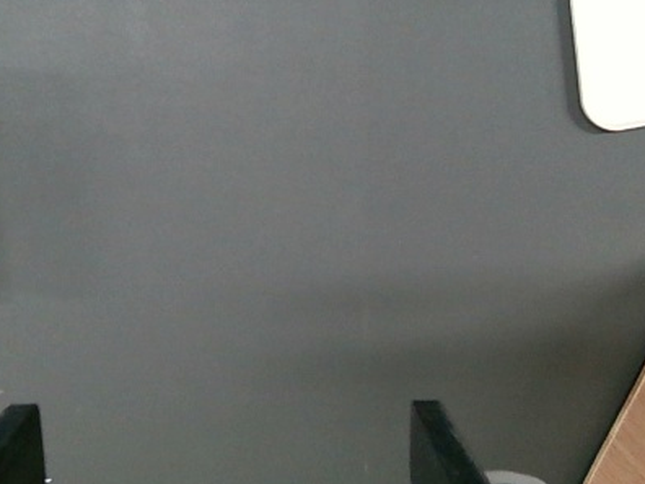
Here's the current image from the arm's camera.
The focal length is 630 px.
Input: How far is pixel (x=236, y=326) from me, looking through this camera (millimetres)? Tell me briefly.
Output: The camera sees pixel (x=236, y=326) at a depth of 642mm.
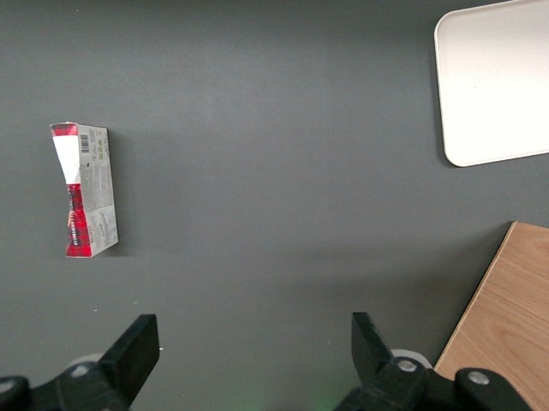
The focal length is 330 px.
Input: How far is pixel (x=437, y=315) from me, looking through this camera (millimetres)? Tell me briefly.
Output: The camera sees pixel (x=437, y=315) at a depth of 655mm.
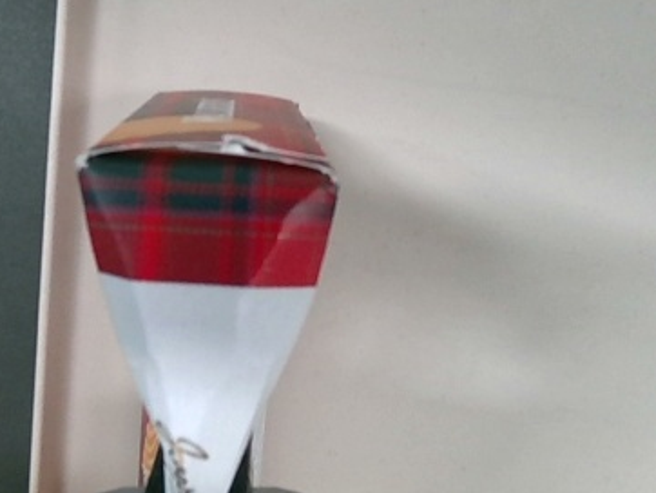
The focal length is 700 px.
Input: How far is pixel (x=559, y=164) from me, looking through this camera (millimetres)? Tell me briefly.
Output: The camera sees pixel (x=559, y=164) at a depth of 244mm.
